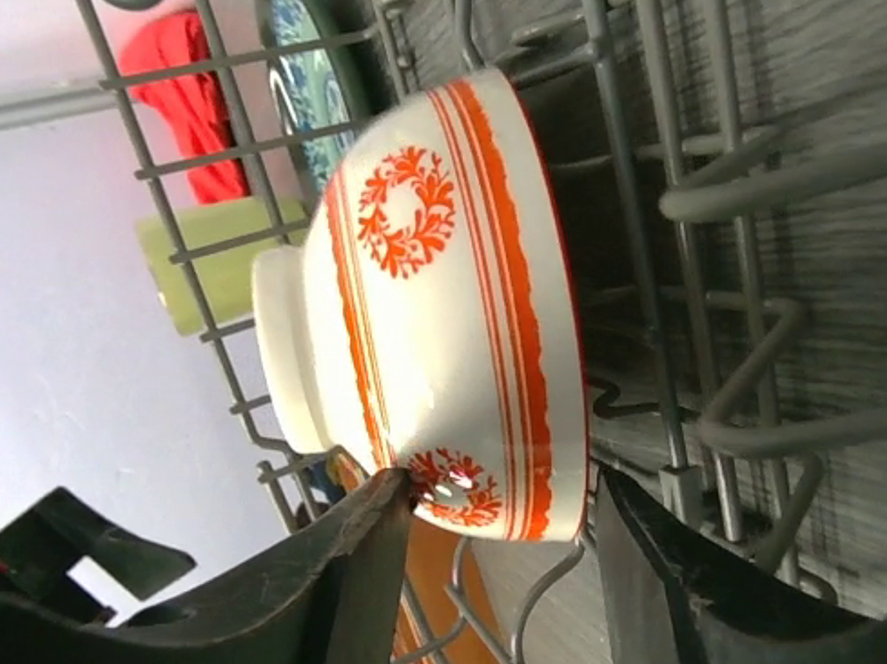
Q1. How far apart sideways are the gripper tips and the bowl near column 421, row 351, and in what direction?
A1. left 1.4 cm

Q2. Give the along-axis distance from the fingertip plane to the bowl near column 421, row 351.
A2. around 0.7 cm

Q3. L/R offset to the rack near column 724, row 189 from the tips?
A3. right 2.4 cm

